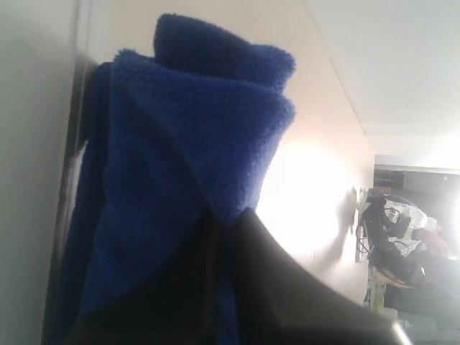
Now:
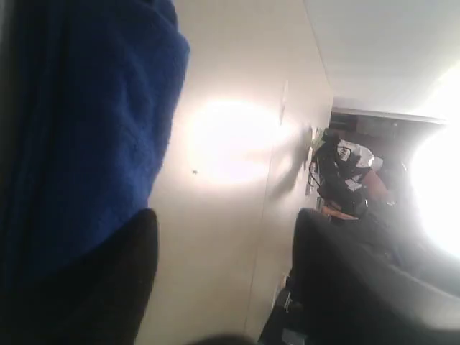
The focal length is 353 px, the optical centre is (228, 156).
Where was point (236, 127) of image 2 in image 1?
[280, 200]
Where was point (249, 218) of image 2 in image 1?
hidden
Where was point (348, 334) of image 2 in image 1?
on the gripper
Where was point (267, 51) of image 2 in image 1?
[305, 125]
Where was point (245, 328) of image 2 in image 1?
out of view
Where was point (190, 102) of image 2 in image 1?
hidden
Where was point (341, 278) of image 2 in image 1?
on the gripper
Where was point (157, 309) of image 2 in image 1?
out of view
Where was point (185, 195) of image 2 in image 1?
hidden
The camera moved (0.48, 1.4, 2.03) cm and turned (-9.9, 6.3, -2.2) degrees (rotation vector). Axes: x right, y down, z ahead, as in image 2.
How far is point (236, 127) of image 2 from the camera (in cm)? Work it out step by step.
In image 1: (280, 200)
Lens distortion: small
Without the rotation = (280, 200) rotated by (9.9, -6.3, 2.2) degrees = (240, 140)
Disparity in y = 140 - 127 = 13 px
Pixels from centre = 140 - 156 = -16 px
Depth = (focal length × move down - pixels from centre × move ahead) / disparity = (353 × 1.4 - (-16) × 2.03) / 13 = (494.2 - (-32.48)) / 13 = 526.68 / 13 = 40.5 cm
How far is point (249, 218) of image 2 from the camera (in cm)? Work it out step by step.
In image 1: hidden, so can't triangulate
Estimated depth ≈ 51.9 cm
